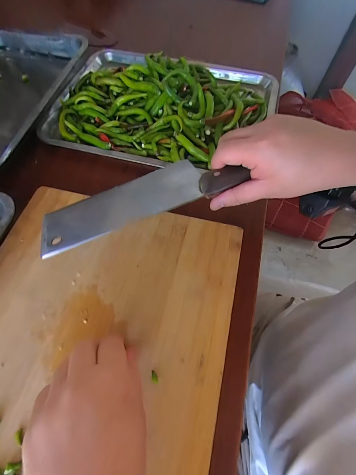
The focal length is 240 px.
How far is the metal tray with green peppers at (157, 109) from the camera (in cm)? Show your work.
Opposite edges: (71, 82), (263, 120)
Actual size ≈ 34.1 cm
Size in the image = √((263 − 71)² + (120 − 82)²) = 196 px
Distance = focal length × actual size ÷ size in the image = 240 × 34.1 ÷ 196 = 41.8 cm
